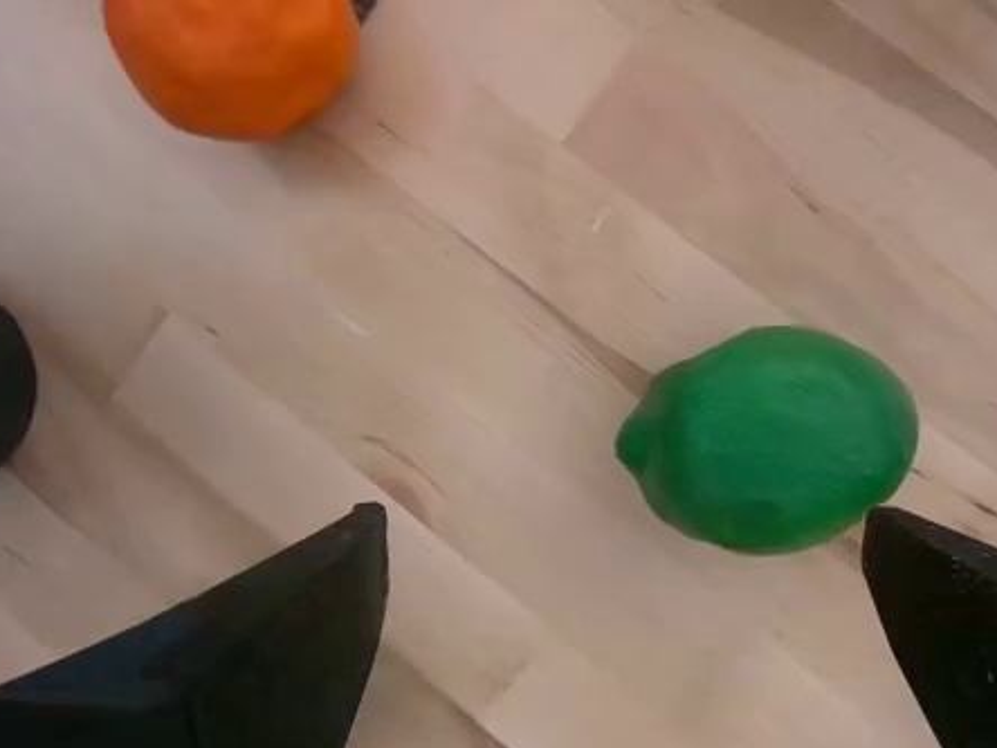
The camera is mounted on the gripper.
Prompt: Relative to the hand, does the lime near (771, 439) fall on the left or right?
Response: right

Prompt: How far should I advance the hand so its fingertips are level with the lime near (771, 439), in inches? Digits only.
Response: 3.4

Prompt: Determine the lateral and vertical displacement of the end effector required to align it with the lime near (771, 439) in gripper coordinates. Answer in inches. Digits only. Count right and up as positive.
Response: 1.7, -0.8

